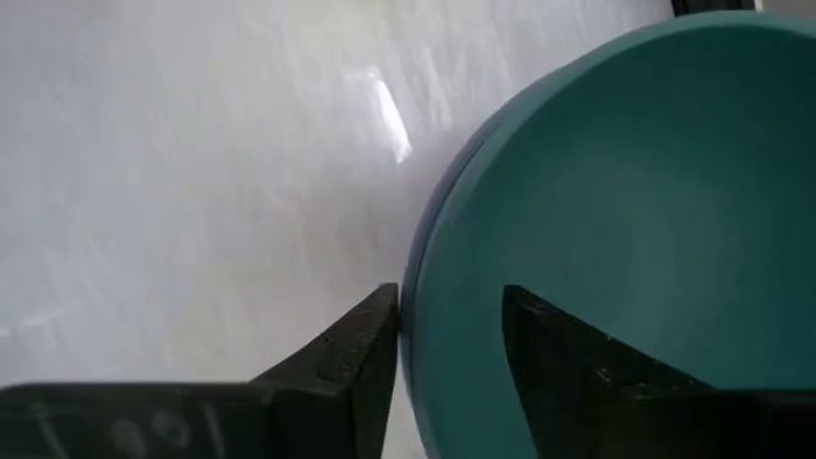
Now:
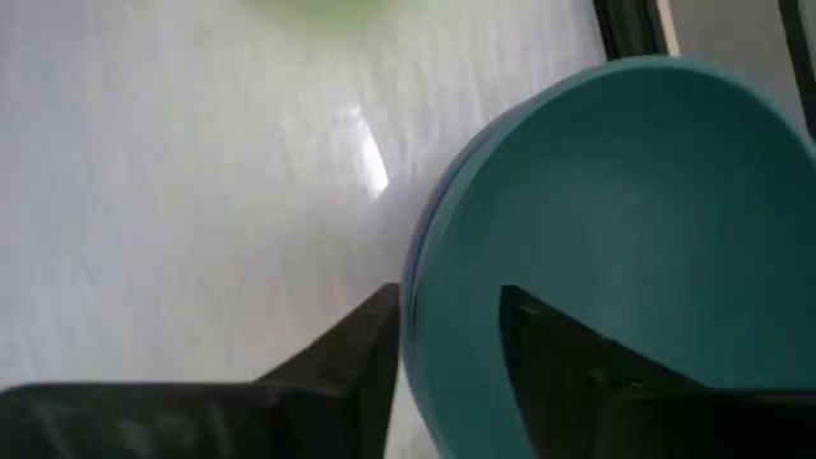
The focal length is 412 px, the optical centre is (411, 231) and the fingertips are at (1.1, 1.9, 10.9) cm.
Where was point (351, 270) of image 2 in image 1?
[371, 243]
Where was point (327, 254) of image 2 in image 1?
[344, 225]
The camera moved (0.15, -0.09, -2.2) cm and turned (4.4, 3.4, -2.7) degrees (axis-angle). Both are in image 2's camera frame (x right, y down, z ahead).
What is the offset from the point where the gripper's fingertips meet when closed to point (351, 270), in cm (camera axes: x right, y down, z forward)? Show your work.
In image 1: (371, 243)
Lens distortion: small
With the camera's turn undone = (371, 243) rotated by (-4.4, -3.4, 2.7) degrees = (345, 273)
Shift in x = 345 − 351 = -6 px, too small to triangulate
Depth by eye ≈ 20.4 cm
Right of the camera = (x − centre x) × depth ÷ focal length = (351 − 411) × 20.4 ÷ 412 = -3.0 cm
Down from the camera = (y − centre y) × depth ÷ focal length = (270 − 231) × 20.4 ÷ 412 = 1.9 cm
From the fingertips = (right, down, depth) − fingertips = (-3.0, 1.9, 20.4) − (1.1, 1.9, 10.9) = (-4.1, 0.0, 9.5) cm
Would the fingertips close on that exact spot? no
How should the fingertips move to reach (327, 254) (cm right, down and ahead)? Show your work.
In image 1: (344, 225)
Lens distortion: small
With the camera's turn undone = (344, 225) rotated by (-4.4, -3.4, 2.7) degrees = (318, 253)
Shift in x = 318 − 327 = -9 px, too small to triangulate
Depth by eye ≈ 20.1 cm
Right of the camera = (x − centre x) × depth ÷ focal length = (327 − 411) × 20.1 ÷ 412 = -4.1 cm
Down from the camera = (y − centre y) × depth ÷ focal length = (254 − 231) × 20.1 ÷ 412 = 1.1 cm
From the fingertips = (right, down, depth) − fingertips = (-4.1, 1.1, 20.1) − (1.1, 1.9, 10.9) = (-5.2, -0.8, 9.2) cm
Would the fingertips close on that exact spot? no
